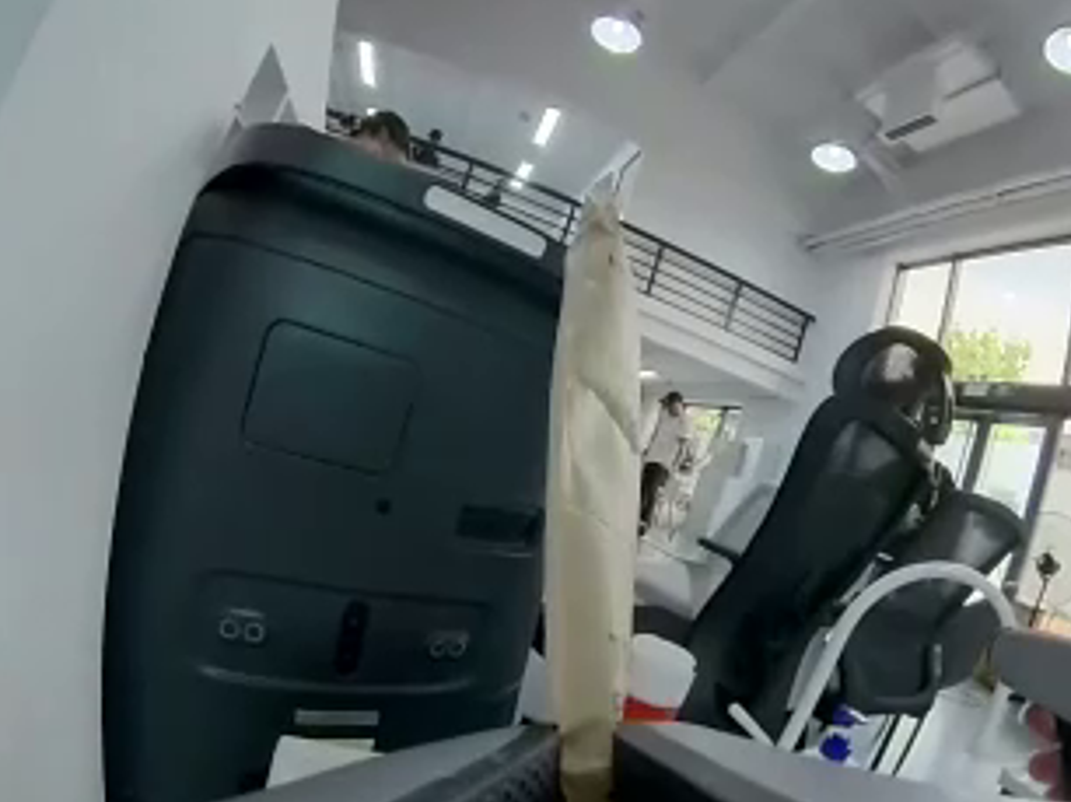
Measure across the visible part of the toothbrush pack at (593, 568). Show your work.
Real span ≈ 1.9 cm
Opposite edges: (545, 567), (636, 570)
Apparent span = √((636 - 545)² + (570 - 567)²) = 91 px
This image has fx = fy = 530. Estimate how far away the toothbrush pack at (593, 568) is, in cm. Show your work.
Distance from the camera = focal length · real span / apparent span = 530 · 1.9 / 91 = 11.1 cm
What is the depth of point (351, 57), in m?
4.306
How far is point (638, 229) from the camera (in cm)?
532.3
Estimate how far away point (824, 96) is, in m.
4.297
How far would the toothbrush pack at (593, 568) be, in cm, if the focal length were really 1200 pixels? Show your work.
Distance from the camera = focal length · real span / apparent span = 1200 · 1.9 / 91 = 25.1 cm
